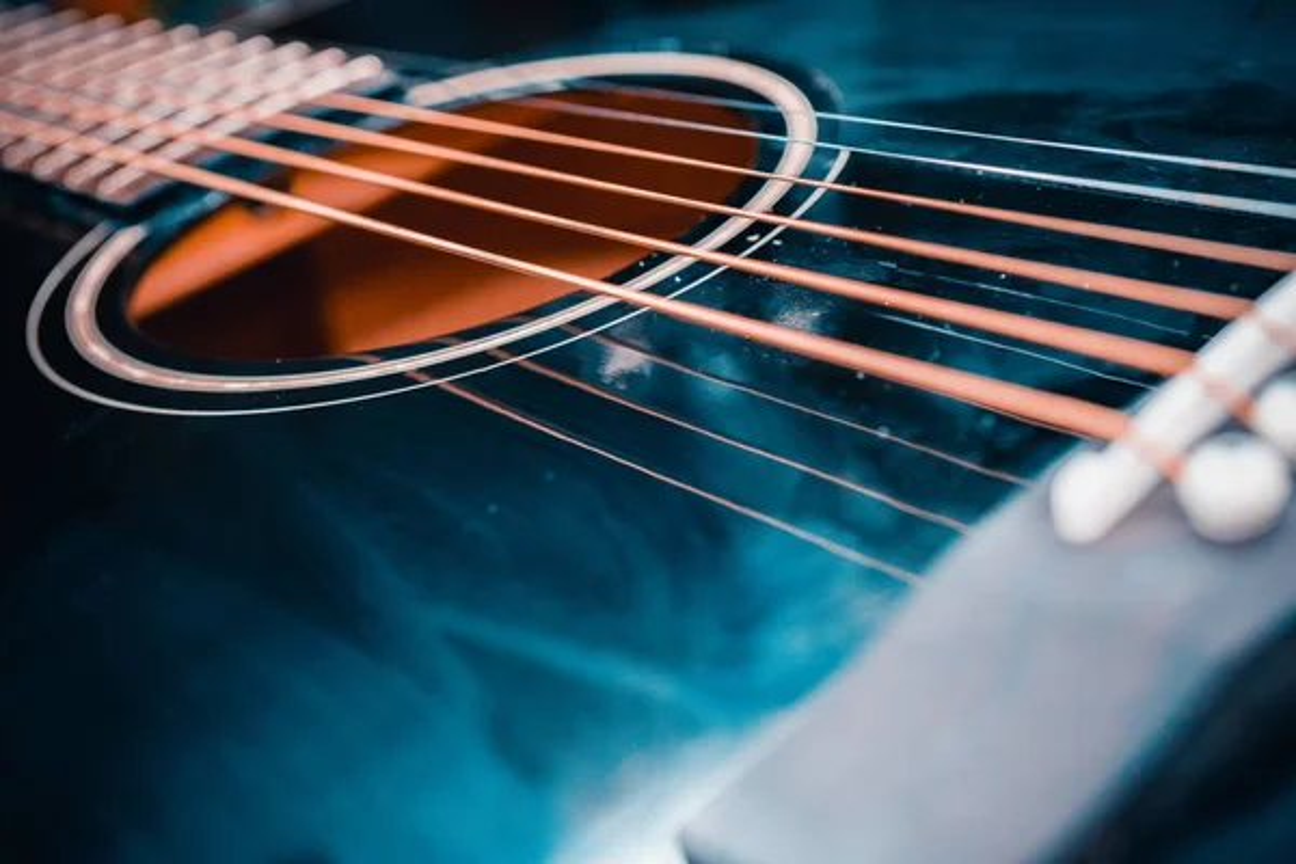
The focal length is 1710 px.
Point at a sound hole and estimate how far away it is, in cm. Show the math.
Location: (409, 284)
Opposite edges: (132, 322), (750, 145)
Apparent size = sqrt((750 - 132)**2 + (322 - 145)**2) = 643 px
Actual size ~ 9.8 cm
Distance from the camera = focal length * actual size / apparent size = 1710 * 9.8 / 643 = 26.1 cm
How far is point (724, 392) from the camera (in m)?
0.16
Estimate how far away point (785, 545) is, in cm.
14.5
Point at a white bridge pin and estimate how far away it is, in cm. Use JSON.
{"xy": [1234, 487], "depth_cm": 12.1}
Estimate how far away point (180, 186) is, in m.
0.24
